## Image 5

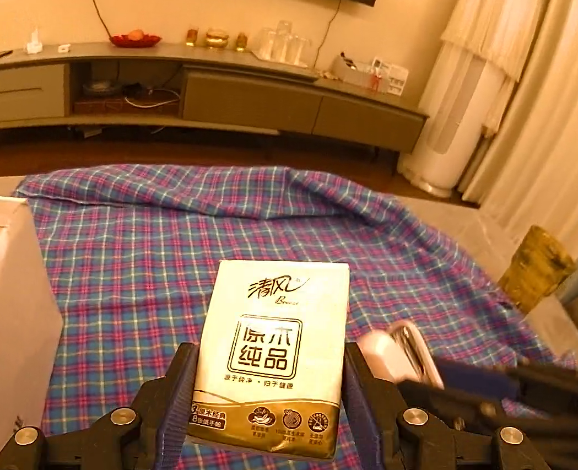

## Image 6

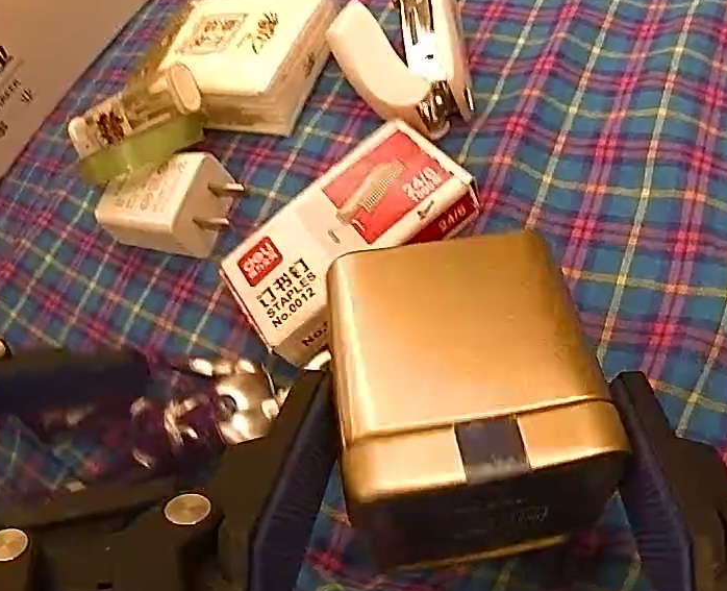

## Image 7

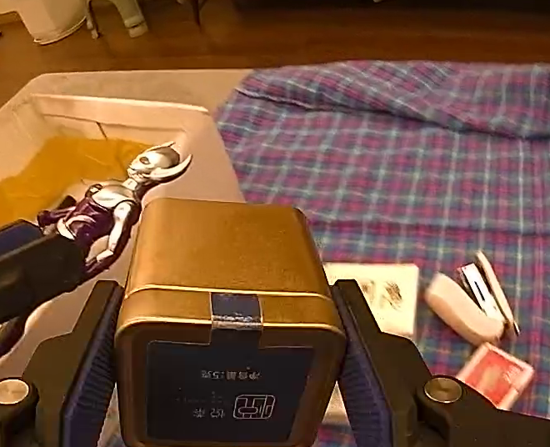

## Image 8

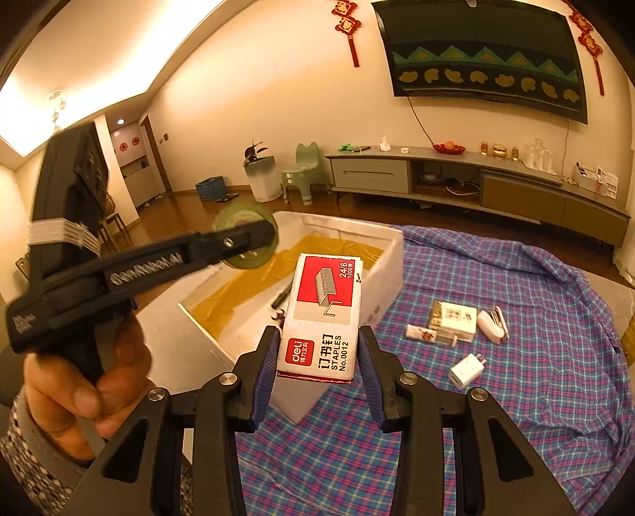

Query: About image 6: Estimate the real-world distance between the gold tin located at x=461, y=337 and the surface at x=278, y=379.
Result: Approximately 8.5 centimetres
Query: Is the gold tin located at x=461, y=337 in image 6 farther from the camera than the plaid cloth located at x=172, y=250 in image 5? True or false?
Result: False
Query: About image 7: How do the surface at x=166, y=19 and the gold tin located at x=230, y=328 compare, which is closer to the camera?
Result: The gold tin located at x=230, y=328
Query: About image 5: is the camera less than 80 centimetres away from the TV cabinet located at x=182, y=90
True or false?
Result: False
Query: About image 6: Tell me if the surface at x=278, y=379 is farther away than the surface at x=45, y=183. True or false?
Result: False
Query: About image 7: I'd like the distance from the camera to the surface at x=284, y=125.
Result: Approximately 50.8 centimetres
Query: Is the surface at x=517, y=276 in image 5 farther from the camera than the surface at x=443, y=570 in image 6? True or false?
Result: True
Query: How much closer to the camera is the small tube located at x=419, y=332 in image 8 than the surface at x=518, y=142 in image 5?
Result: 115.4 centimetres
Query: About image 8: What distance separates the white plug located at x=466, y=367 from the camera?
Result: Approximately 25.9 centimetres
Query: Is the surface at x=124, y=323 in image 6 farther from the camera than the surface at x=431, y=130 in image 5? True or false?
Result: False
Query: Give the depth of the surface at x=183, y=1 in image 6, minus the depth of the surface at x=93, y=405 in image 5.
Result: 11.2 centimetres
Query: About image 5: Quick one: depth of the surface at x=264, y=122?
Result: Approximately 138.2 centimetres
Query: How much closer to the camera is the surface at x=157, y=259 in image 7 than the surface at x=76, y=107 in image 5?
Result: 104.0 centimetres
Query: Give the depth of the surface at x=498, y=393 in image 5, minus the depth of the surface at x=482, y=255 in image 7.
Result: -17.7 centimetres
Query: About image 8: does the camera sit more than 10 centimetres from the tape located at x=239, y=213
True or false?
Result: True
